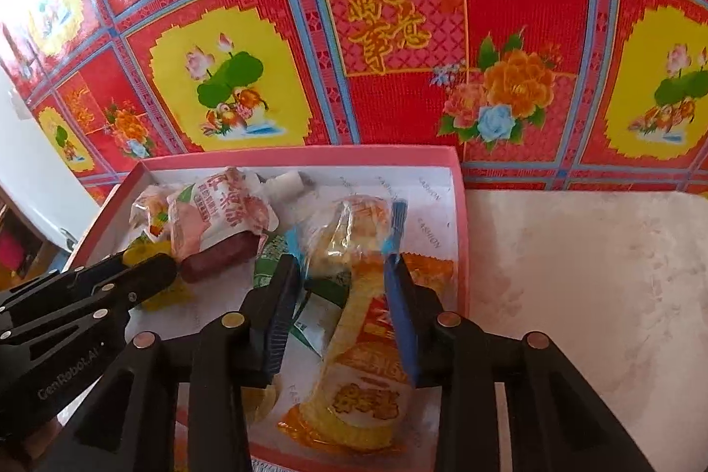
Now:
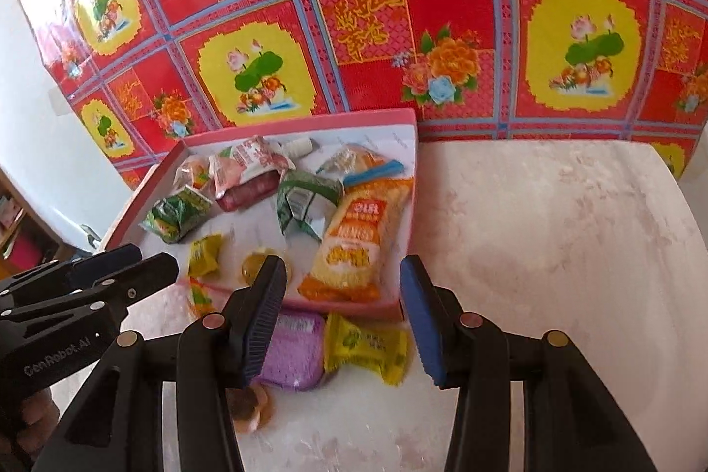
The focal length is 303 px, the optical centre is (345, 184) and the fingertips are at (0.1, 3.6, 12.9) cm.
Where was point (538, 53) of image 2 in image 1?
[626, 85]
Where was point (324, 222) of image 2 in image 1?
[325, 332]
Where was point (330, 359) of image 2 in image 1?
out of view
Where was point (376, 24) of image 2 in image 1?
[413, 16]
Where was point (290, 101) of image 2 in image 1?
[273, 124]
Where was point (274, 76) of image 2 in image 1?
[251, 88]
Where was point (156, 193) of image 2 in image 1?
[113, 225]
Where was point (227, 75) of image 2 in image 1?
[187, 84]
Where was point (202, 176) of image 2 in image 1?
[162, 217]
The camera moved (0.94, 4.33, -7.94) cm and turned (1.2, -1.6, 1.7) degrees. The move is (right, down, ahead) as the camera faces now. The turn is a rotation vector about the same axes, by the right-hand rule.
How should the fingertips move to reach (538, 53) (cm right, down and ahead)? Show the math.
Same point in image 1: (626, 85)
Lens distortion: too large to triangulate
Depth by eye ≈ 18.2 cm
Right of the camera ≈ 14.8 cm
Down from the camera ≈ -10.0 cm
Offset = (right, down, depth) − fingertips = (14.8, -10.0, 18.2) − (0.1, 3.6, 12.9) = (14.7, -13.6, 5.3) cm
Is that point where the fingertips would close? no
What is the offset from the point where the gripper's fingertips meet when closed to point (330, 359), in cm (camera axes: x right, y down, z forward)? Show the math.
Same point in image 1: out of view, so can't triangulate
Depth by eye ≈ 13.8 cm
Right of the camera ≈ -0.7 cm
Down from the camera ≈ 9.1 cm
Offset = (right, down, depth) − fingertips = (-0.7, 9.1, 13.8) − (0.1, 3.6, 12.9) = (-0.8, 5.5, 0.9) cm
Is that point where the fingertips would close? no
